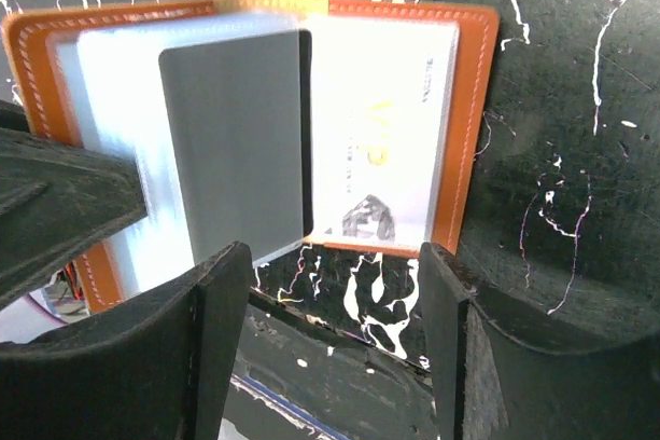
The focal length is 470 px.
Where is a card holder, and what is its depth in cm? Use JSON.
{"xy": [286, 106], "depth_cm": 16.2}
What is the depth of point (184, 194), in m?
0.14
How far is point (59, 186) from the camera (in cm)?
13.2
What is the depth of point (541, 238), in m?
0.18
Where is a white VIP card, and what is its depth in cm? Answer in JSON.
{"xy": [382, 58], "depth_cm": 15.8}
